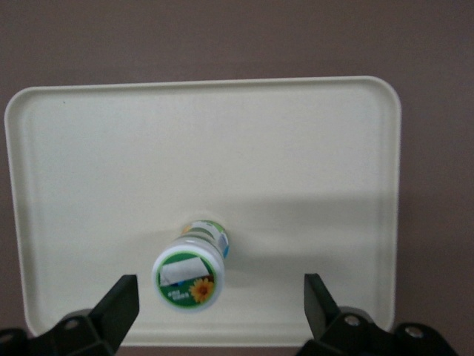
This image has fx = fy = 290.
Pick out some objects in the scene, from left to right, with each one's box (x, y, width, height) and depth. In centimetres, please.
- white tray: [5, 76, 396, 270]; 28.7 cm
- white plastic bottle: [152, 220, 77, 92]; 20.2 cm

